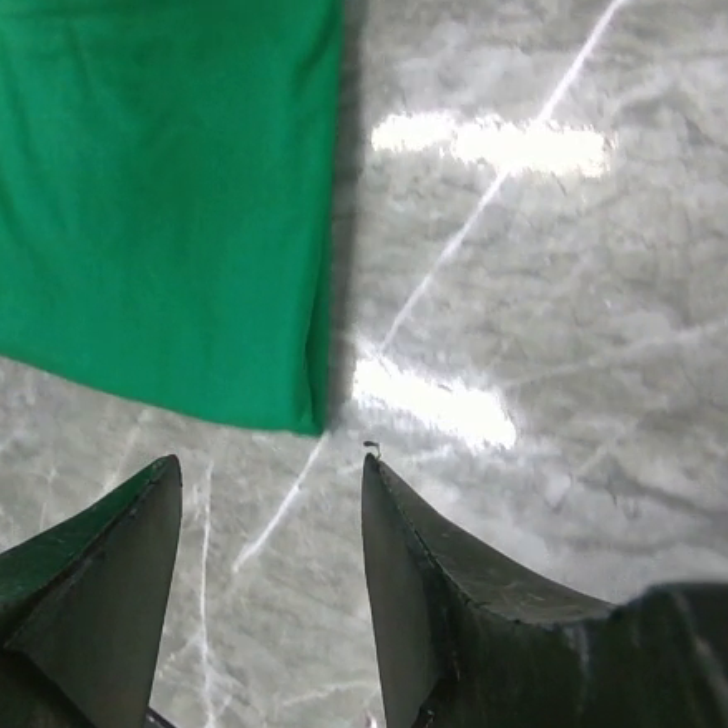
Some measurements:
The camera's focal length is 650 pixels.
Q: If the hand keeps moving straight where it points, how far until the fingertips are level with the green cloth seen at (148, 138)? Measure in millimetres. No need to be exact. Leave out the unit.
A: 163
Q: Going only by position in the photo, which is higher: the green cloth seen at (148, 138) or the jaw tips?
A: the green cloth seen at (148, 138)
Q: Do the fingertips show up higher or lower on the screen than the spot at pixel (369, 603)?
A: higher
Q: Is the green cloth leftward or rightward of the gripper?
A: left
